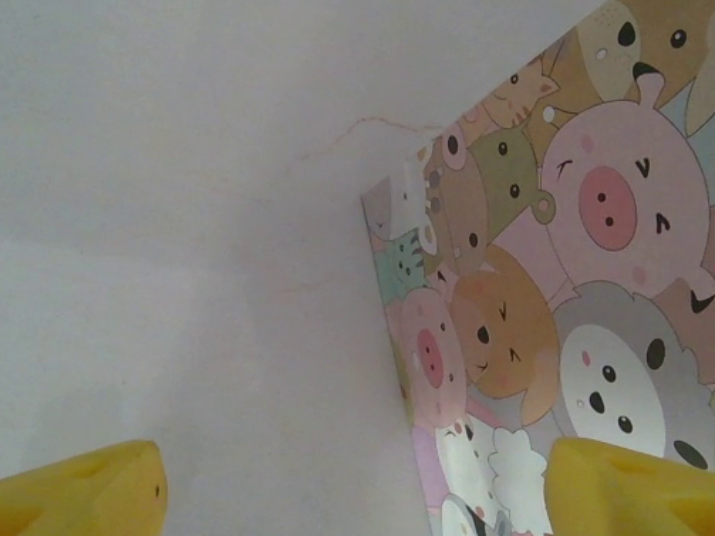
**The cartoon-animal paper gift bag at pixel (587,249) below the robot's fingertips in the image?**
No

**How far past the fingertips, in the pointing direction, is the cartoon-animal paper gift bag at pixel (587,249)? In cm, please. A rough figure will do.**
~10 cm

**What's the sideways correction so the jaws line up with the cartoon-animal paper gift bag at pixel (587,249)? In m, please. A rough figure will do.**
Right 0.08 m

